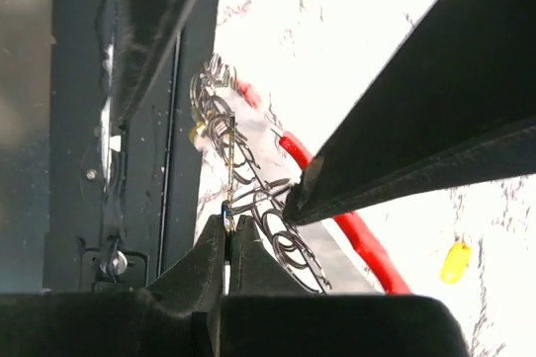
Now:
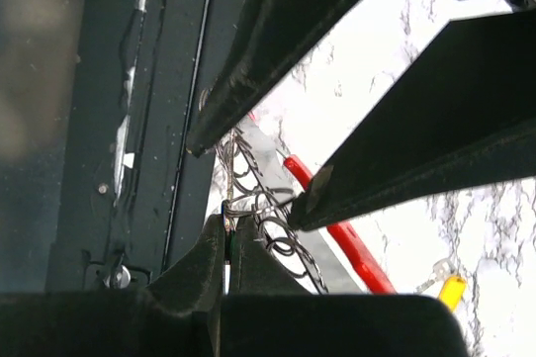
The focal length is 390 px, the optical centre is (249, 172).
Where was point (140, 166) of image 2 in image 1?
[128, 149]
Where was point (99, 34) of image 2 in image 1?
[72, 11]
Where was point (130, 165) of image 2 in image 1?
[117, 148]
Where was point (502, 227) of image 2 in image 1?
[509, 191]
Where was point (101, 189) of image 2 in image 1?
[89, 175]
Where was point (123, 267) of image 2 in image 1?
[118, 252]
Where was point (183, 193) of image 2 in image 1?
[175, 174]
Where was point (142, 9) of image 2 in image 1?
out of view
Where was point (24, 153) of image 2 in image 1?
[7, 143]
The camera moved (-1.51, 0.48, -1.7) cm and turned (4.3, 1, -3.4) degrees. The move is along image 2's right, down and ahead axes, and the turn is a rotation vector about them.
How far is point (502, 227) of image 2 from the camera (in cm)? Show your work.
Same point in image 1: (509, 191)
Lens distortion: small
Without the rotation = (509, 191) rotated by (-4.3, -1, 3.4) degrees = (499, 235)
Disparity in y = 235 - 227 = 8 px, too small to triangulate
Depth ≈ 41.7 cm
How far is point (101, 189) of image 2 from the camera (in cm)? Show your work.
Same point in image 1: (89, 175)
Lens distortion: small
Without the rotation = (89, 175) rotated by (-4.3, -1, 3.4) degrees = (80, 195)
Disparity in x = 80 - 101 = -21 px
Pixels from centre = 80 - 249 = -169 px
Depth = (focal length * move right - pixels from centre * move ahead) / disparity = (390 * (-1.51) - (-169) * (-1.7)) / (-21) = (-588.9 - 287.3) / (-21) = -876.2 / (-21) = 41.7 cm
